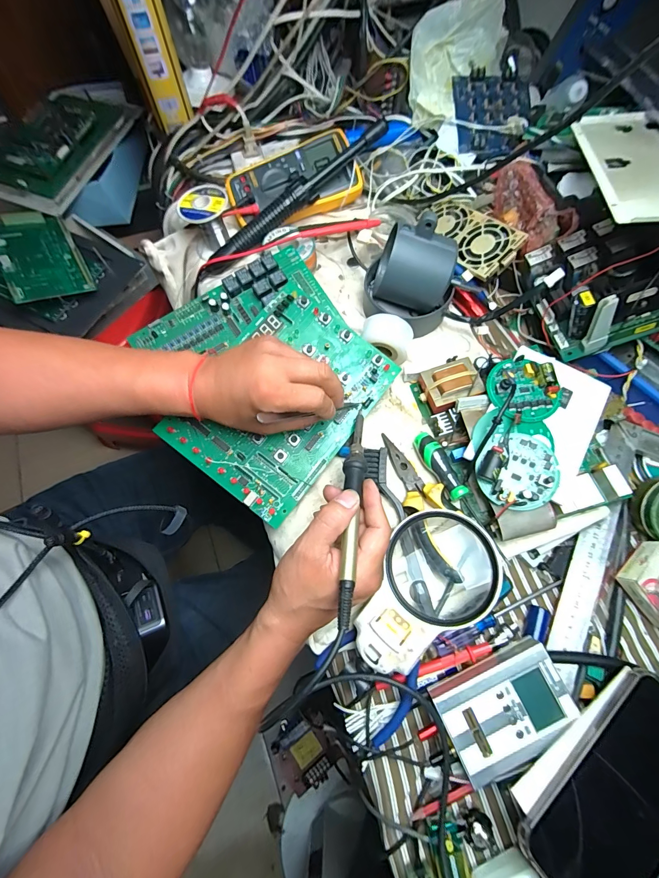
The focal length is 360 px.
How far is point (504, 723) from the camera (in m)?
0.285
